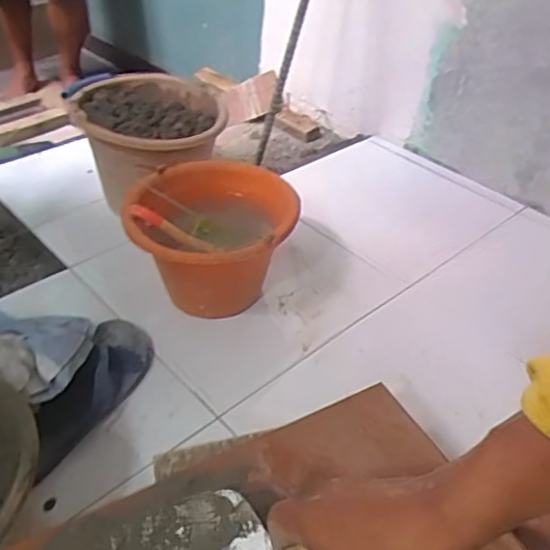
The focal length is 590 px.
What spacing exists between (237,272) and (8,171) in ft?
2.17

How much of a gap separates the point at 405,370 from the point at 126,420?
398mm

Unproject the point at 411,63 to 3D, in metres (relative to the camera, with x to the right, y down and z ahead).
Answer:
(0.355, -0.549, 1.532)

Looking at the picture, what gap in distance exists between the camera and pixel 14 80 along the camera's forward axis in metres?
2.08

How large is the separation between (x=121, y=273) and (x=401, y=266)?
1.607ft

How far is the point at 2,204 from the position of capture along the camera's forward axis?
119.9cm

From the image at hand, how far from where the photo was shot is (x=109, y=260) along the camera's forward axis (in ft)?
3.35

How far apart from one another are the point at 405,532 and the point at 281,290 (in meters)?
0.66

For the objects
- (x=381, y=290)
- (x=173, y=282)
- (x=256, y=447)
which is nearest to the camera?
(x=256, y=447)

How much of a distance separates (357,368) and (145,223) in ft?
1.22

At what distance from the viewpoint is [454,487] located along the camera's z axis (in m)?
0.32

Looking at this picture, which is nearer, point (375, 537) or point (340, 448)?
point (375, 537)

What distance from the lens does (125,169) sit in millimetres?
1129

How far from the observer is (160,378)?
81.9 cm

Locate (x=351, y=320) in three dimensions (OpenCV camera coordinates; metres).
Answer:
(0.121, 0.071, 0.933)

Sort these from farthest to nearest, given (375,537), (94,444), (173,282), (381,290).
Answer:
(381,290) > (173,282) > (94,444) > (375,537)

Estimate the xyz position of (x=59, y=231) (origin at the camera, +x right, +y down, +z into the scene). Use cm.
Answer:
(-40.6, -8.1, 111.2)

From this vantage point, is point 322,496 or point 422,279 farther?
point 422,279

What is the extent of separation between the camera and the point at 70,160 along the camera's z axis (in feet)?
4.13

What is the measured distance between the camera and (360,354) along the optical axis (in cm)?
87.8

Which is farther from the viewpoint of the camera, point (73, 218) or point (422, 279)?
point (73, 218)

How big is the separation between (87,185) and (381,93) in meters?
0.74

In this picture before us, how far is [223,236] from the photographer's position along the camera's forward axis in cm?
91.2
